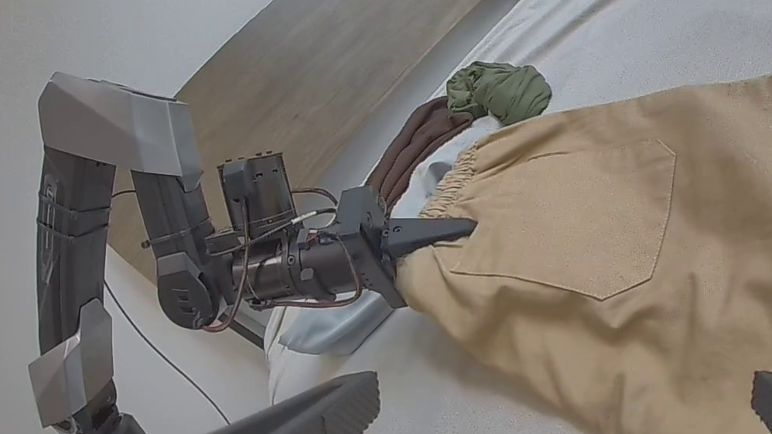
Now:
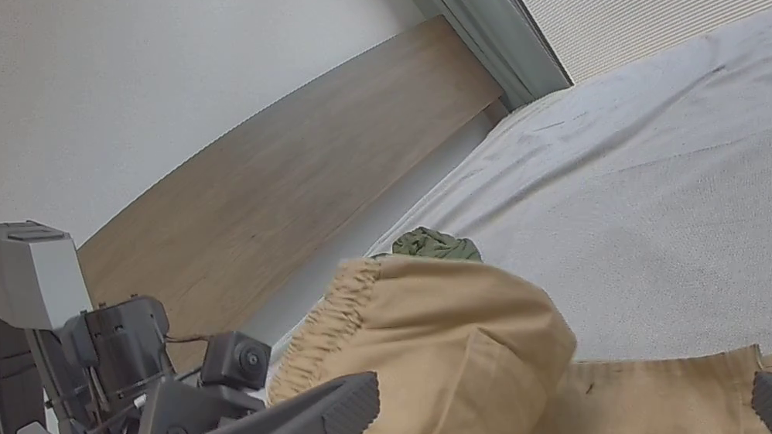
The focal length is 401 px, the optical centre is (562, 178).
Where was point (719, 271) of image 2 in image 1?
out of view
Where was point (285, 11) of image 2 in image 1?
out of view
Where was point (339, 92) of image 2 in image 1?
out of view
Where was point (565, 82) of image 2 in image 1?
out of view
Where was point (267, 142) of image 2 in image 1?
[298, 19]
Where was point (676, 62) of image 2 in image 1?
out of view
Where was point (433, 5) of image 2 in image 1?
out of view
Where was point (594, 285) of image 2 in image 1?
[692, 64]
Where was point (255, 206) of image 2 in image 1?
[295, 84]
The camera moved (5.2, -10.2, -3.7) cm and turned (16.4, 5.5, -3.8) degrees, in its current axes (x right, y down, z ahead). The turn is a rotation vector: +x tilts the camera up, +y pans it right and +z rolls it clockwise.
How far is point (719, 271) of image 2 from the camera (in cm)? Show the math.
Same point in image 1: out of view, so can't triangulate
Depth by eye ≈ 31.9 cm
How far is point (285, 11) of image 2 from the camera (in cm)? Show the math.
Same point in image 1: out of view, so can't triangulate
Depth by eye ≈ 105.4 cm
